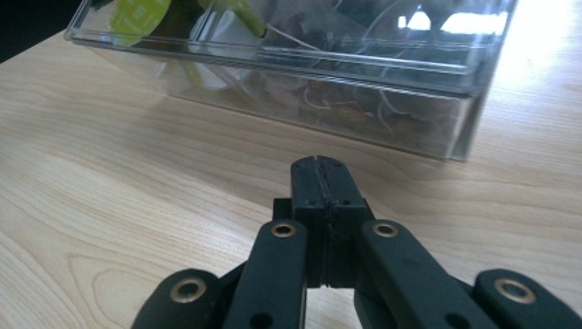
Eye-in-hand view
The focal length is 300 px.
What's the depth to the surface at (266, 211) (cm)?
Answer:
The distance between the lens and the surface at (266, 211) is 17.5cm.
What's the distance from my viewpoint to the surface at (497, 221) (cm)?
Answer:
Relative to the camera, the surface at (497, 221) sits at a depth of 14.5cm.
Say the depth of the surface at (328, 295). Report lengths in cm.
Answer:
The camera is separated from the surface at (328, 295) by 13.8cm.
